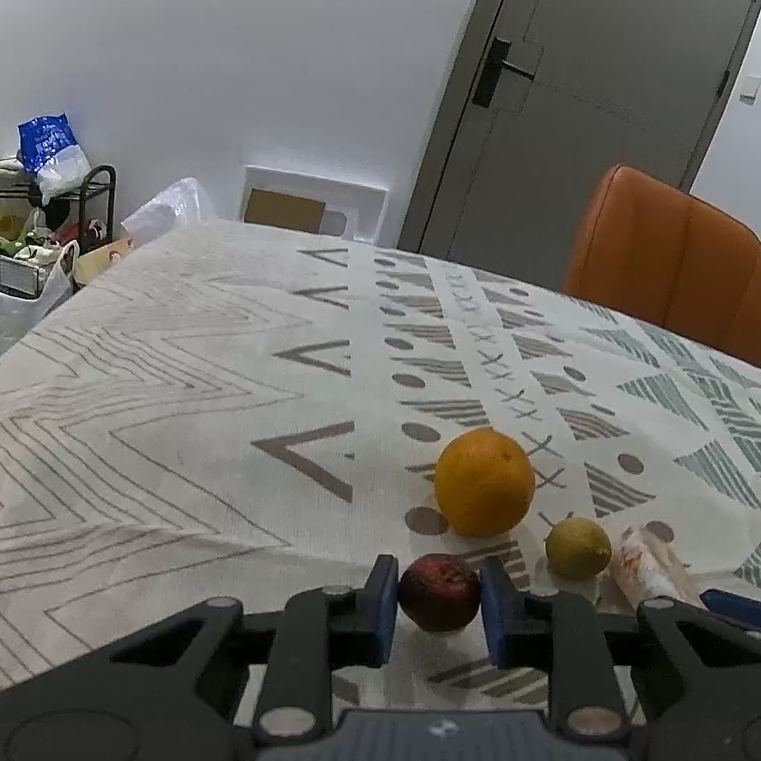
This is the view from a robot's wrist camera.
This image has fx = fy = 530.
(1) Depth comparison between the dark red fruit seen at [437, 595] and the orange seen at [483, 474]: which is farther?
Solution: The orange
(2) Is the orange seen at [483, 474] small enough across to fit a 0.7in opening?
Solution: Nope
